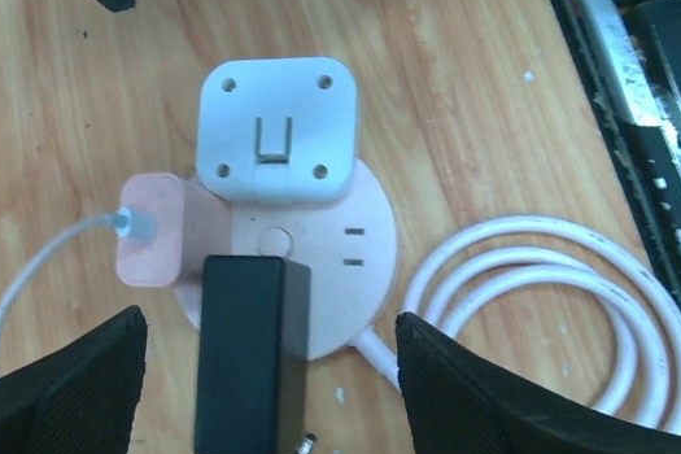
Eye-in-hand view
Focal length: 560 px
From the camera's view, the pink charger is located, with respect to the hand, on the left.
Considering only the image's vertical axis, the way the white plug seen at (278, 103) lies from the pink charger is up.
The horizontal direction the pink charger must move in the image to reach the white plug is right.
